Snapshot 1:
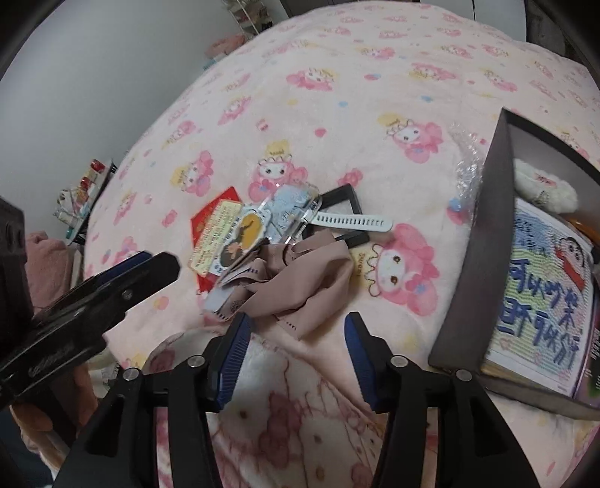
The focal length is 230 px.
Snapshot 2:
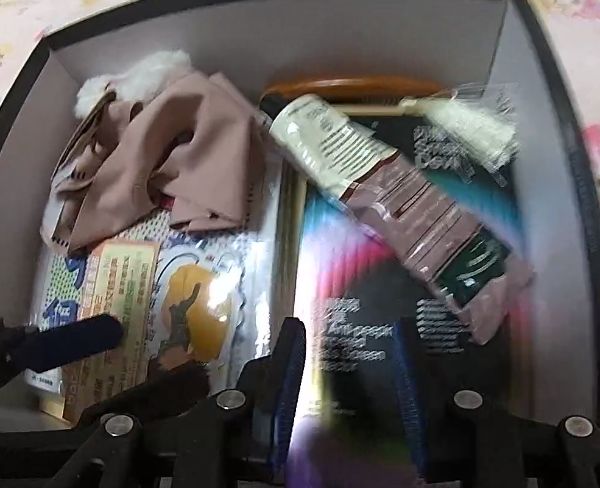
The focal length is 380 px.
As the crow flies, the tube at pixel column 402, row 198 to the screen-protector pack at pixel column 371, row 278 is 1.4 inches.
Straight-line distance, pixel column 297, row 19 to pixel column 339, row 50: 1.2 inches.
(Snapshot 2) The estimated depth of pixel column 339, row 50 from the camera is 7.2 inches.
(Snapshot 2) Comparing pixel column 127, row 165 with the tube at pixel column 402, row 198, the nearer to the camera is the tube at pixel column 402, row 198.
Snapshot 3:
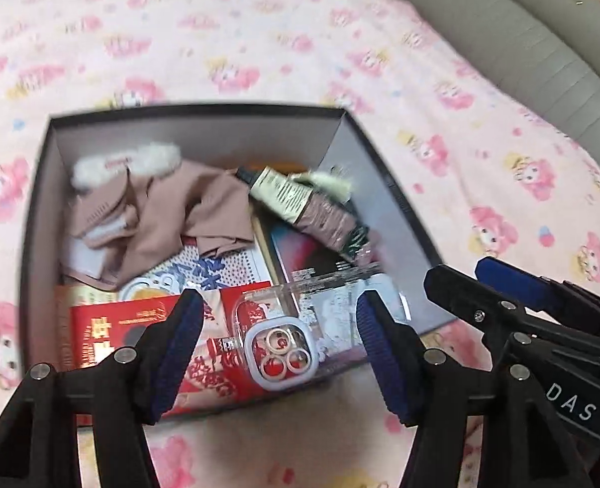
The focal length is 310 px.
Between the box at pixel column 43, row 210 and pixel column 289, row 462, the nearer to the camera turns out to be the box at pixel column 43, row 210.
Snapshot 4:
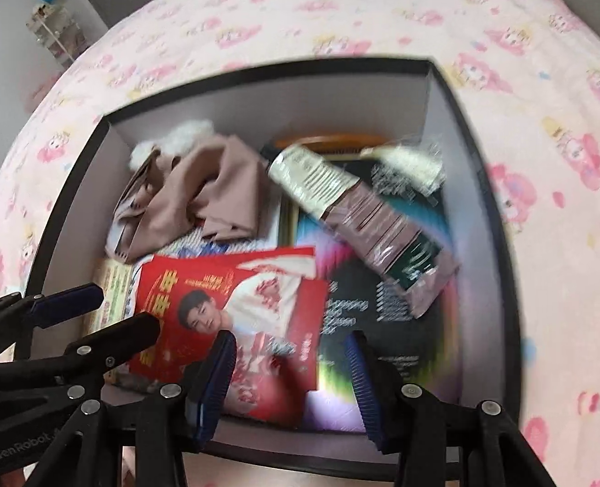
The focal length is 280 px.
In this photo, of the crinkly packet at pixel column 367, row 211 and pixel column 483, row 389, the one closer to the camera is pixel column 483, row 389.
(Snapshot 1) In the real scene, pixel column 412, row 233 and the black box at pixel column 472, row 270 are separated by 2.9 inches, point to point.
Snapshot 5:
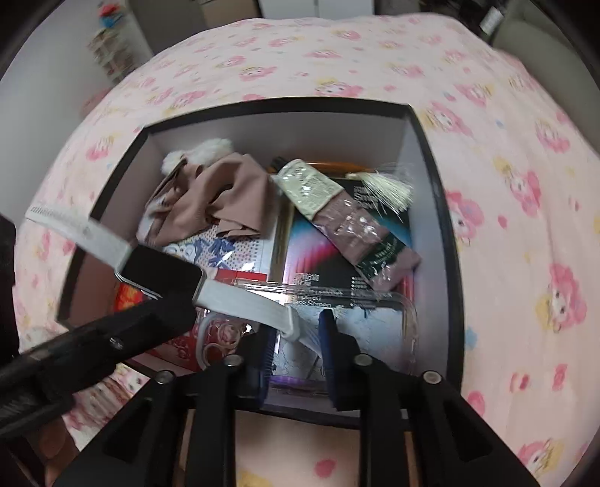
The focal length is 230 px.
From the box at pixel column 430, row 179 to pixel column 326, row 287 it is 4.2 inches.
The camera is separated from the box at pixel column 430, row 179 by 5.1 inches.
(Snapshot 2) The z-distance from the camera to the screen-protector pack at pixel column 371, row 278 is 6.0 inches.
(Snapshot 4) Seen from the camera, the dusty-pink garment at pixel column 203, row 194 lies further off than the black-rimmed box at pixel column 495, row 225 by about 3.4 inches.
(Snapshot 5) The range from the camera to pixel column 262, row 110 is 7.2 inches.
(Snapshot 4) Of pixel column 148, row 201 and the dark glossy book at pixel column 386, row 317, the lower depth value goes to the dark glossy book at pixel column 386, row 317.
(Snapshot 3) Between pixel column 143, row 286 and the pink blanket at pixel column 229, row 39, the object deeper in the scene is the pink blanket at pixel column 229, row 39.
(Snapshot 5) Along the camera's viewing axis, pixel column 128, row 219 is 8.0 inches out.
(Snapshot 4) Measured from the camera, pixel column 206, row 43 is 15.5 inches away.
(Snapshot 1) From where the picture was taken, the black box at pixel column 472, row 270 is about 5.6 inches away.
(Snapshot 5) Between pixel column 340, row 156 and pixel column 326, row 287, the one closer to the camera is pixel column 326, row 287.
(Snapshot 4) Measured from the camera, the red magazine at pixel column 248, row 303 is 6.3 inches away.
